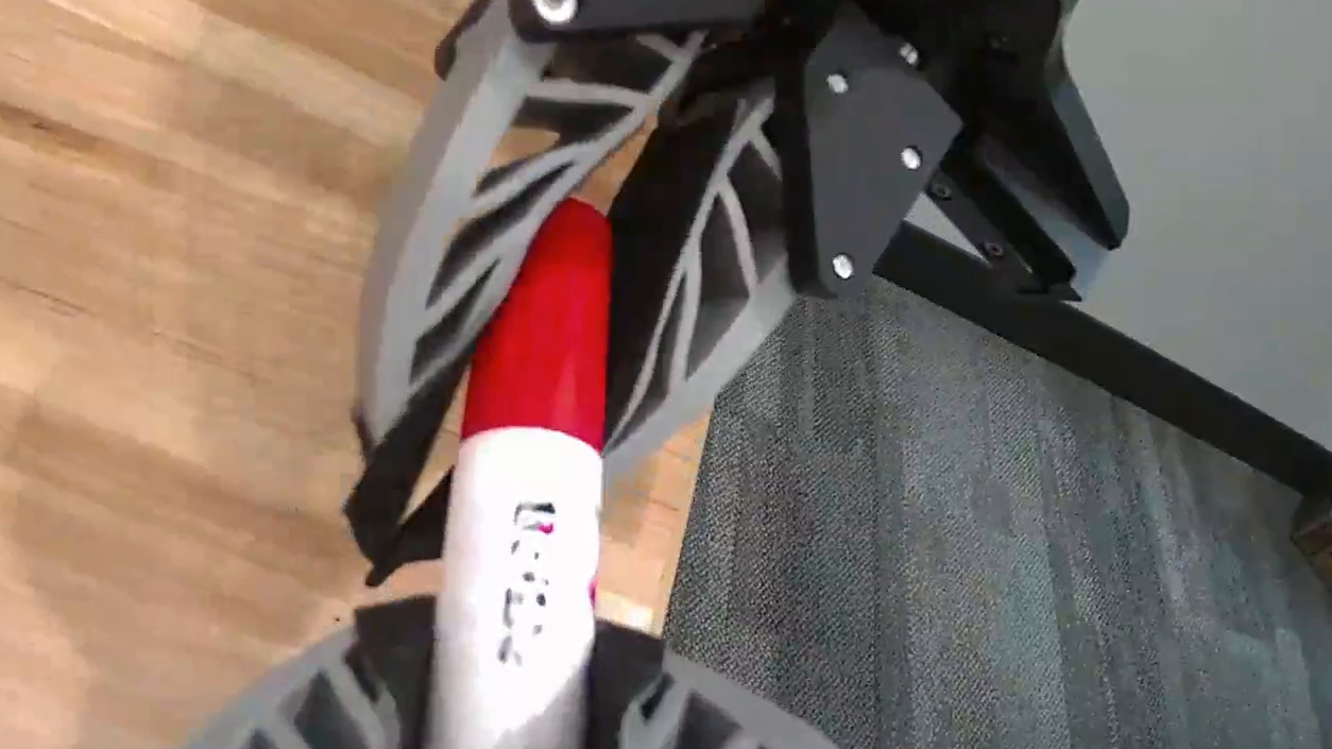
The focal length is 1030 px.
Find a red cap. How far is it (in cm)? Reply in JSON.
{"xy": [541, 359], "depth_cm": 12.4}
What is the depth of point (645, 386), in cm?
13.0
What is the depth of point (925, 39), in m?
0.142
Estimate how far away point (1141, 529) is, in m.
1.476
